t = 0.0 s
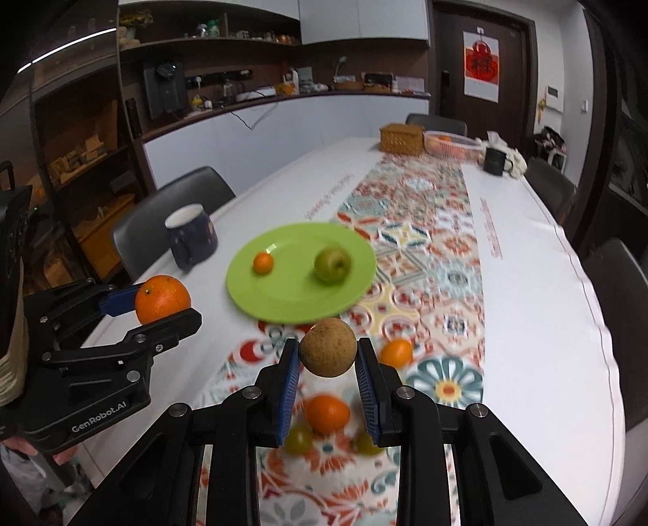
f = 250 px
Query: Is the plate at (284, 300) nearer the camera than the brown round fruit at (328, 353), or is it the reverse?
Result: The brown round fruit
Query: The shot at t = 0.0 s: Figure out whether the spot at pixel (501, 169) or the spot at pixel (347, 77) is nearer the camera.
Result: The spot at pixel (501, 169)
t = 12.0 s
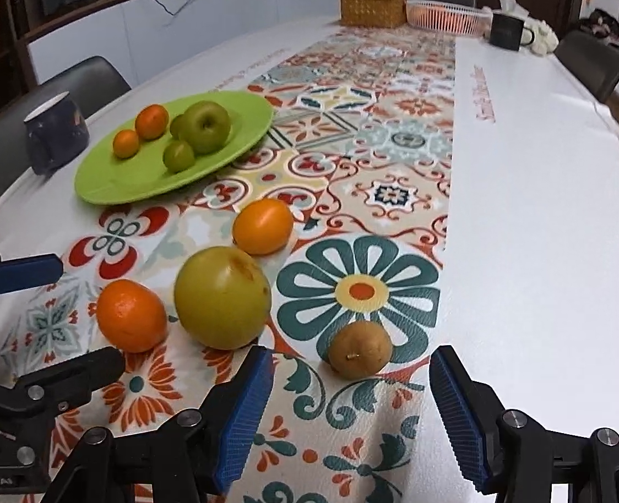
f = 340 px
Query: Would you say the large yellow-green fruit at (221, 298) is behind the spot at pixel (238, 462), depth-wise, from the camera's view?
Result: Yes
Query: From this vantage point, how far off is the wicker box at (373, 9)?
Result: 727 millimeters
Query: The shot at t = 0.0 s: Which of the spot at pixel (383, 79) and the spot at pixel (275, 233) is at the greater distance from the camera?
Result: The spot at pixel (383, 79)
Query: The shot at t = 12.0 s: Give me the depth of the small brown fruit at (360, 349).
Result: 136 millimeters
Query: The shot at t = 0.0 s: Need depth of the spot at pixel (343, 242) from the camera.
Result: 396 millimeters
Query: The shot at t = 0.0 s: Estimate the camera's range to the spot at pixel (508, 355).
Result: 238 millimeters
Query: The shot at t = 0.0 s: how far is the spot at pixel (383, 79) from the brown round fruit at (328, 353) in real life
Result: 2272 millimeters
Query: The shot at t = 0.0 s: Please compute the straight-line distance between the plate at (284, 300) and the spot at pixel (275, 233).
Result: 148 millimeters
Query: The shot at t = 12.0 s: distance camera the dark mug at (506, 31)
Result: 607 millimeters
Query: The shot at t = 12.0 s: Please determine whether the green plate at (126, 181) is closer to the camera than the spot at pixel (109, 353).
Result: No
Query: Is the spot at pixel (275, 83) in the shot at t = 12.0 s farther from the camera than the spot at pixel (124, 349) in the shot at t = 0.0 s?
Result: Yes
